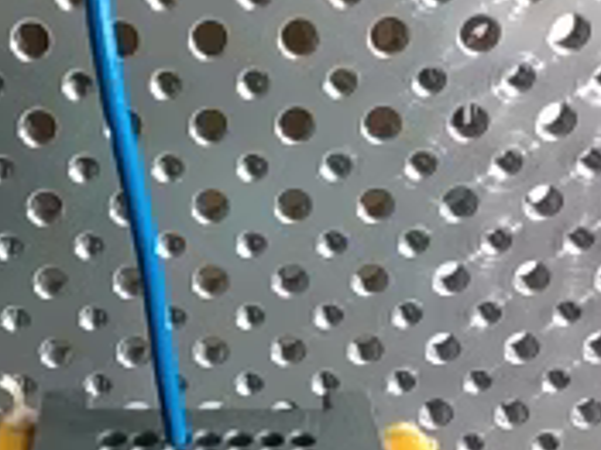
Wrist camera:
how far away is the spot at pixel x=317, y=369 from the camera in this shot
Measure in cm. 27.0 cm
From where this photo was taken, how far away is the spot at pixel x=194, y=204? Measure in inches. 9.9 in
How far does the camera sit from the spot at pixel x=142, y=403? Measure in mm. 265 mm
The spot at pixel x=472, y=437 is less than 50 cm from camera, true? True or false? true
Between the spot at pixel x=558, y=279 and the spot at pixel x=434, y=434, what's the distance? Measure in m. 0.053 m
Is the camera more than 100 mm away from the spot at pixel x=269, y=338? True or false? true
